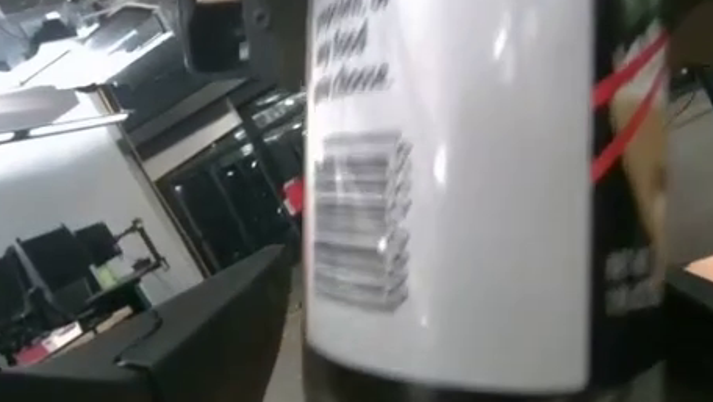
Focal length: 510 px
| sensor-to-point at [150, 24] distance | 4.13 meters |
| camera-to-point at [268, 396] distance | 3.26 meters |
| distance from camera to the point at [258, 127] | 4.86 meters |
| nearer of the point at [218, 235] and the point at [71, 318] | The point at [71, 318] |
